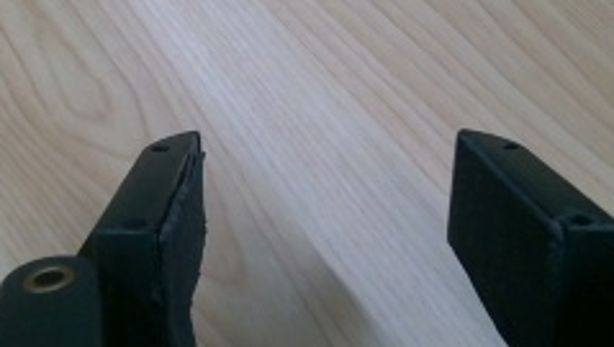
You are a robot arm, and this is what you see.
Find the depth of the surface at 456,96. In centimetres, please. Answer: 16.0 cm.
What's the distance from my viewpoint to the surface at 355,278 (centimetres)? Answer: 13.1 cm.
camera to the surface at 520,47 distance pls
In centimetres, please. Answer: 17.4 cm.
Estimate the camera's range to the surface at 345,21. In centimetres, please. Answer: 16.1 cm.
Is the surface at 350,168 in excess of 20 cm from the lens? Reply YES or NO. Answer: NO.
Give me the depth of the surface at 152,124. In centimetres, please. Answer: 13.4 cm.
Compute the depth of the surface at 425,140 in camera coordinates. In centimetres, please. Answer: 15.1 cm.
